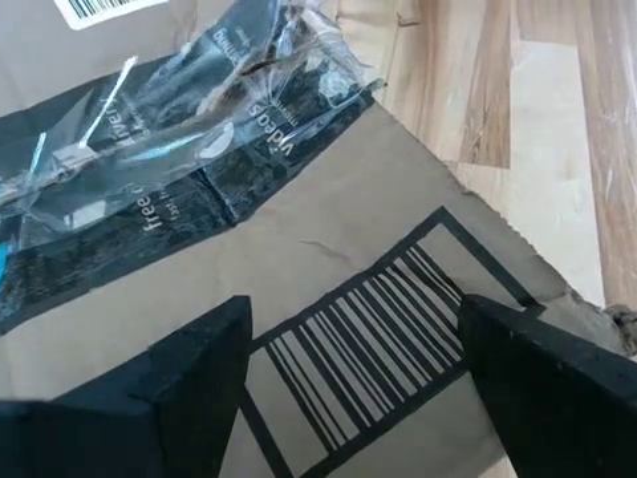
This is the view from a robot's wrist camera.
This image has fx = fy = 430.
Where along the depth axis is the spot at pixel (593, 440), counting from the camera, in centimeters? 6.3 centimeters
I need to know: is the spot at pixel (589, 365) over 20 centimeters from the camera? no
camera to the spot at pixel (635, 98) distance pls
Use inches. 10.1 inches
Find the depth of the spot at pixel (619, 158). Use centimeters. 23.9 centimeters
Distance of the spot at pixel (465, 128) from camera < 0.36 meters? yes
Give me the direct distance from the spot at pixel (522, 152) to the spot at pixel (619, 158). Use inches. 2.1 inches
